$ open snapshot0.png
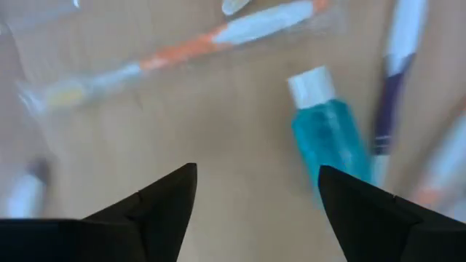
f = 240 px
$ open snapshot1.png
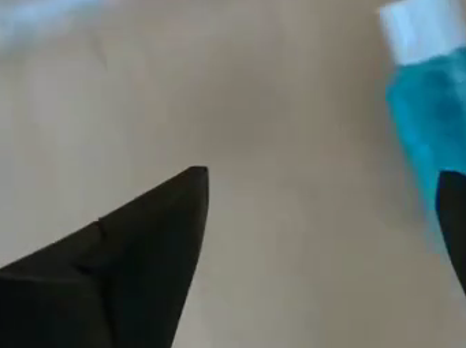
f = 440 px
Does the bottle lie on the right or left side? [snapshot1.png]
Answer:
right
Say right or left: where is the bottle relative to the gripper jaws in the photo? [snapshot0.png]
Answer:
right
